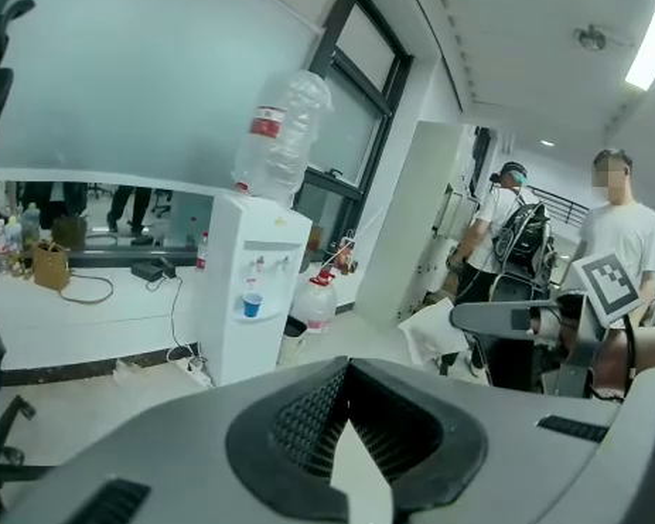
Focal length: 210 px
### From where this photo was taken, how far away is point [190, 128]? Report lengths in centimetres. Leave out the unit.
88.9

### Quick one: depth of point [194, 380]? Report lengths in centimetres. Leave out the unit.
87.1

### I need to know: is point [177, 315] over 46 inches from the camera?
no

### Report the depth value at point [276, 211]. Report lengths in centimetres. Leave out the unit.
71.1

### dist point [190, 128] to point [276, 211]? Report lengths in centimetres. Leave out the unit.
75.2

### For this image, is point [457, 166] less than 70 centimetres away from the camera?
no

